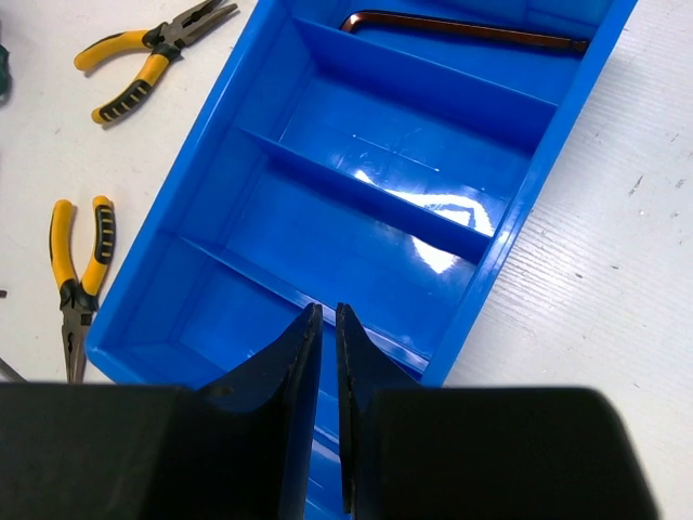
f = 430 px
the surface at (x=579, y=348) vs the surface at (x=282, y=140) closest: the surface at (x=579, y=348)
point-to-point distance the surface at (x=282, y=140)–the surface at (x=207, y=219): 8.8 cm
the surface at (x=207, y=219) vs the surface at (x=286, y=358) closest: the surface at (x=286, y=358)
depth reading for the surface at (x=549, y=141): 20.7 cm
depth of the surface at (x=56, y=109): 39.9 cm
depth of the surface at (x=546, y=200): 28.2 cm
